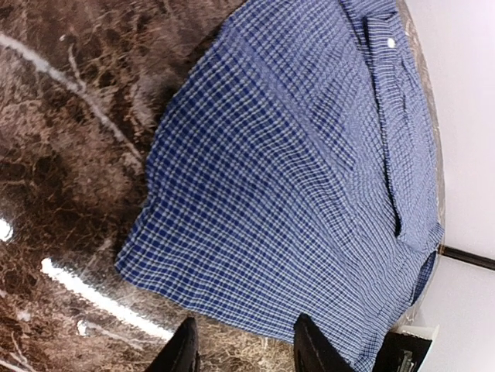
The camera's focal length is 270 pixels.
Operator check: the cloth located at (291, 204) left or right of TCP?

right

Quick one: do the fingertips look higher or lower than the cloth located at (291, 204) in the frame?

lower

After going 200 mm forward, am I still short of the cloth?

no

